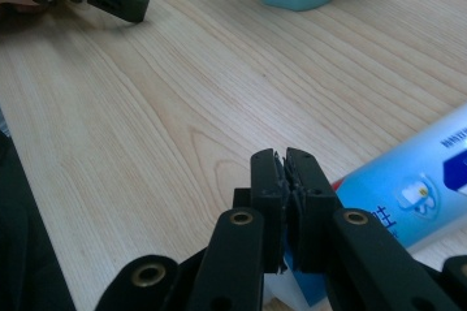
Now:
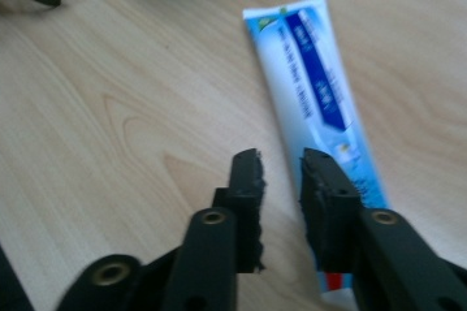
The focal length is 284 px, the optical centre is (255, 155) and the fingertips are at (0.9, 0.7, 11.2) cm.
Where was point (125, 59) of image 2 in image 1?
[215, 86]
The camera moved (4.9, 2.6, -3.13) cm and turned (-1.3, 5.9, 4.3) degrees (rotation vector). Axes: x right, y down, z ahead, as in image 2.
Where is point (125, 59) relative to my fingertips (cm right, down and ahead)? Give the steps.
Same point in image 1: (215, 86)
Lens distortion: small
With the camera's turn undone = (215, 86) rotated by (1.3, -5.9, -4.3) degrees = (179, 82)
Parallax in x = 179 - 125 = 54 px
Pixels from centre = 179 - 255 = -76 px
Depth = (focal length * move right - pixels from centre * move ahead) / parallax = (284 * 4.9 - (-76) * (-3.13)) / 54 = (1391.6 - 237.88) / 54 = 1153.72 / 54 = 21.4 cm
Right of the camera ~ -9.9 cm
Down from the camera ~ -7.3 cm
From the fingertips = (right, down, depth) - fingertips = (-9.9, -7.3, 21.4) - (0.9, 0.7, 11.2) = (-10.8, -8.0, 10.2) cm
Would closing now pinch that exact spot? no
